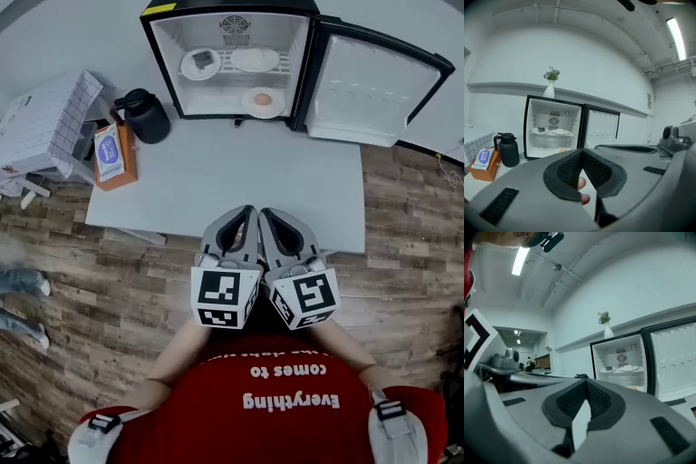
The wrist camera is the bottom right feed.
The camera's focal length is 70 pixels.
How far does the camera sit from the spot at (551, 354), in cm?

Estimated at 239.9 centimetres.

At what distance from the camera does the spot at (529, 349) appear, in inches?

It's roughly 195.6 inches from the lens.

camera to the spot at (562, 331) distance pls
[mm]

It's 1893 millimetres away.

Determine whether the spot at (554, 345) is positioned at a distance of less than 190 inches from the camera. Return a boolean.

true

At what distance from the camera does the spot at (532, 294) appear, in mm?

Maybe 1824 millimetres.

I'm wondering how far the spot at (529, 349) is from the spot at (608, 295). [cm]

~615.7 centimetres

